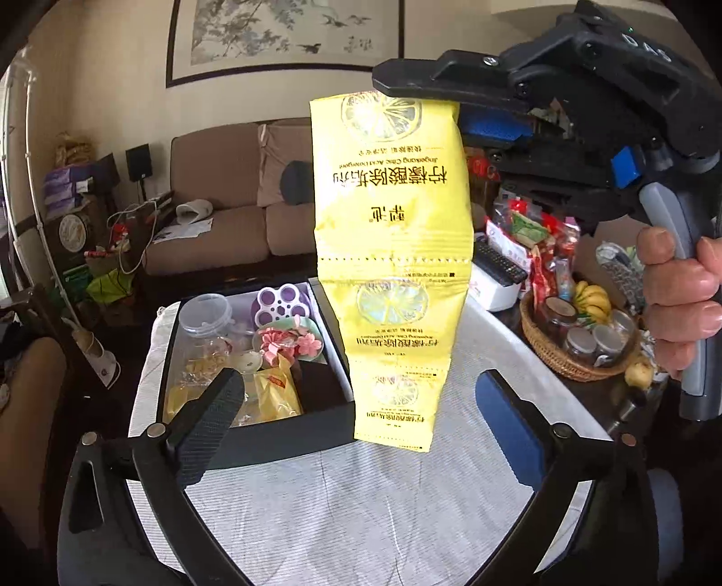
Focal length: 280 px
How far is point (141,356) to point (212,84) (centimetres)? approximately 165.2 cm
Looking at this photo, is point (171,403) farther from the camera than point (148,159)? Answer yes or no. no
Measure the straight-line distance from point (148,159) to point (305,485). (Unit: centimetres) approximately 185.5 cm
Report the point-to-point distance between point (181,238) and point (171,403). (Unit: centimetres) approximately 99.0 cm
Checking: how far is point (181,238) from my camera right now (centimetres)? approximately 103.9 cm
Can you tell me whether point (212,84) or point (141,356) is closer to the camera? point (141,356)
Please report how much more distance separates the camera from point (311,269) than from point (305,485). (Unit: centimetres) approximately 97.3 cm
